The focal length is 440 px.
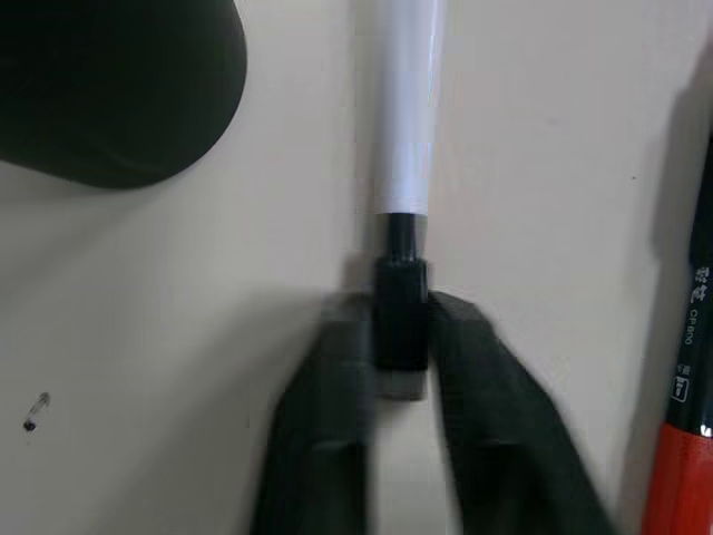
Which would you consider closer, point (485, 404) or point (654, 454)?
point (485, 404)

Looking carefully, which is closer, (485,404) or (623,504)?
(485,404)

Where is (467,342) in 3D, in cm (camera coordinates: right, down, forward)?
(1.9, 1.2, 7.6)

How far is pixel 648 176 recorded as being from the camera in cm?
10.0

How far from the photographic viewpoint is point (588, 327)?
9.9 centimetres

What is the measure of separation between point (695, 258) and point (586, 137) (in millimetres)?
36

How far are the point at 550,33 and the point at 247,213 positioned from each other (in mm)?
83

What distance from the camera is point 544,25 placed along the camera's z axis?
10.2 cm

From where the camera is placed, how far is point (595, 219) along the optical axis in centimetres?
10.0

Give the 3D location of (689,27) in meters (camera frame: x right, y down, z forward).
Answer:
(0.078, -0.057, 0.101)

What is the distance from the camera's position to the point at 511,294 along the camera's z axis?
0.10m

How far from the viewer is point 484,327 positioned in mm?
81

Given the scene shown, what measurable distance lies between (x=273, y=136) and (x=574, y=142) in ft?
0.23

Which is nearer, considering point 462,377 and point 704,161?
point 462,377

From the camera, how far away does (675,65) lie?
101mm

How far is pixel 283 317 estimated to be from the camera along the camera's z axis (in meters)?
0.10

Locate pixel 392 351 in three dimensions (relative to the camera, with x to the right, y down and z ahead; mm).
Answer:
(8, 18, 97)

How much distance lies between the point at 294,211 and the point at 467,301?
1.72 inches

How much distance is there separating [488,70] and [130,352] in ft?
0.35

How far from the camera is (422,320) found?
9.7 centimetres
